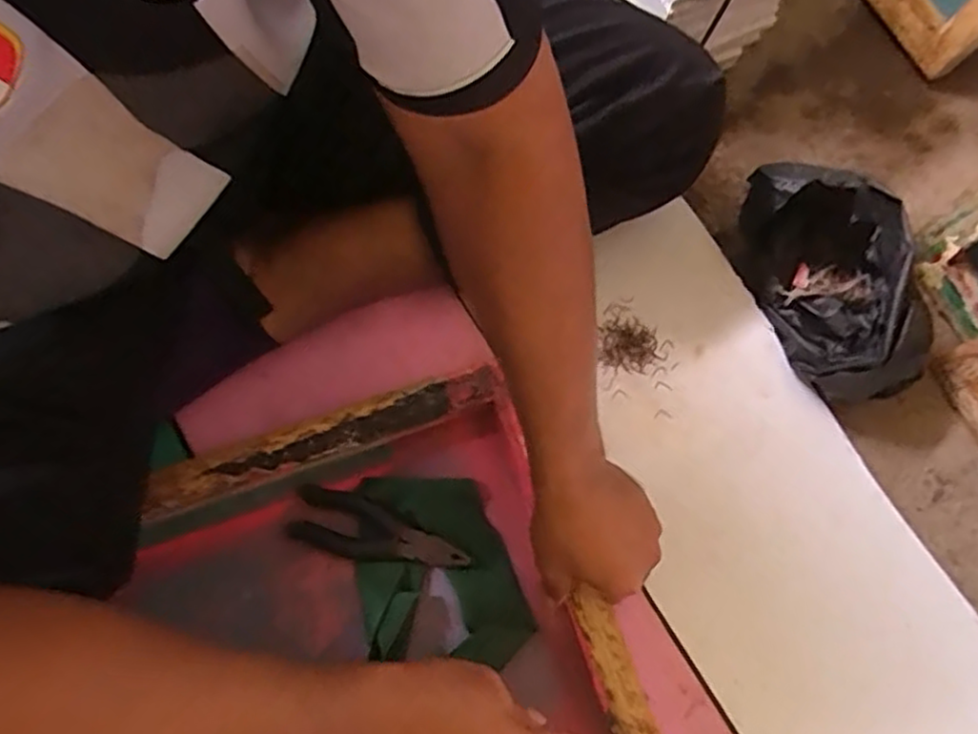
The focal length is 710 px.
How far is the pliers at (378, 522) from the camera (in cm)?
58.5
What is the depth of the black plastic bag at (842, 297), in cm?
63.8
